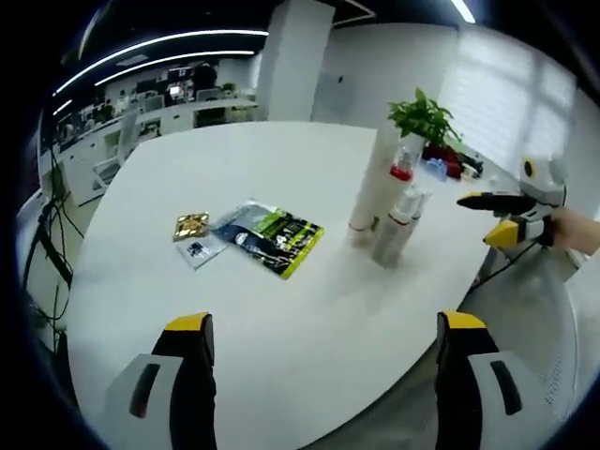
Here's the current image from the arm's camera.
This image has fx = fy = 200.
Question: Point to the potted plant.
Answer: (x=422, y=117)

